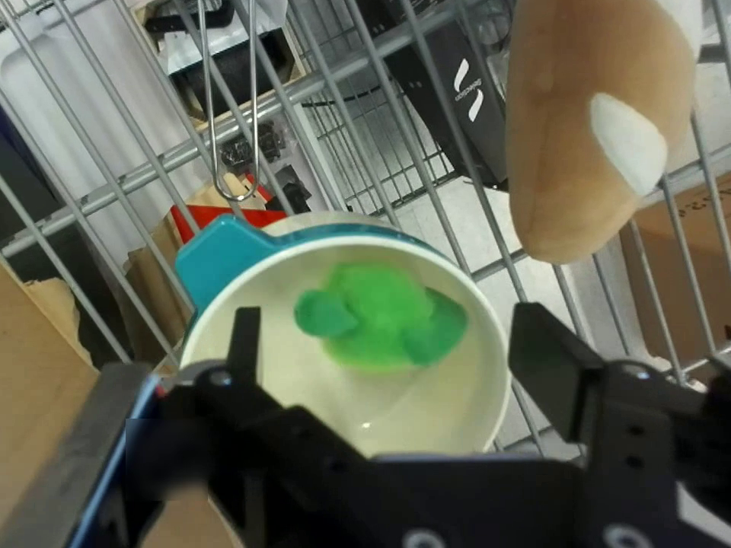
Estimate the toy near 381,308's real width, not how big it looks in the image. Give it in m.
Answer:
0.054 m
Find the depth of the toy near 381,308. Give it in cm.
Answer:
21.1 cm
